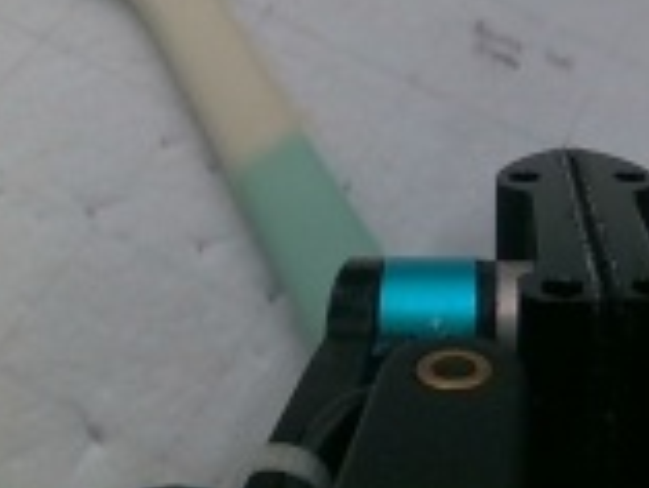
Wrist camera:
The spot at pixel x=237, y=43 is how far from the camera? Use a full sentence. The estimated depth of the spot at pixel x=237, y=43 from the camera is 5.1 in.
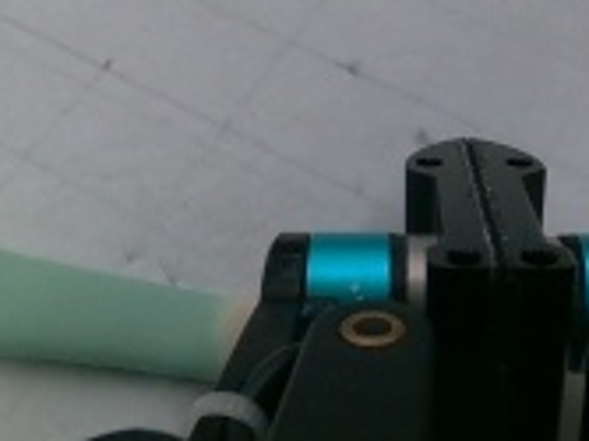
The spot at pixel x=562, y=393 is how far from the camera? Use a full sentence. The estimated depth of the spot at pixel x=562, y=393 from the camera is 3.0 in.
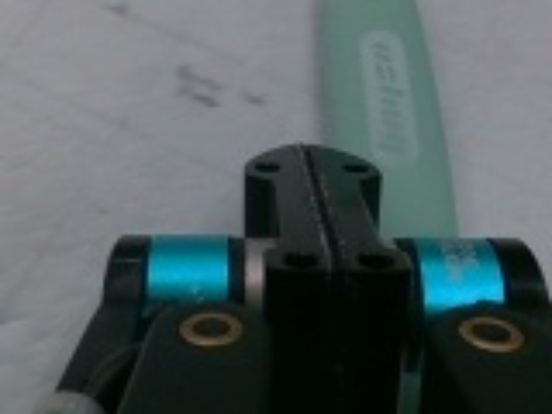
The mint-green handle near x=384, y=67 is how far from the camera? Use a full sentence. The estimated depth of the mint-green handle near x=384, y=67 from the camera is 4.8 in.
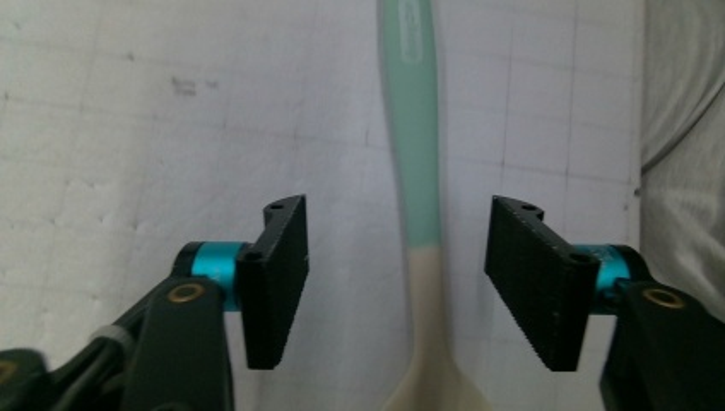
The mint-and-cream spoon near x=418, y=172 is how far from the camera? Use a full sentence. The estimated depth of the mint-and-cream spoon near x=418, y=172 from the camera is 5.0 in.
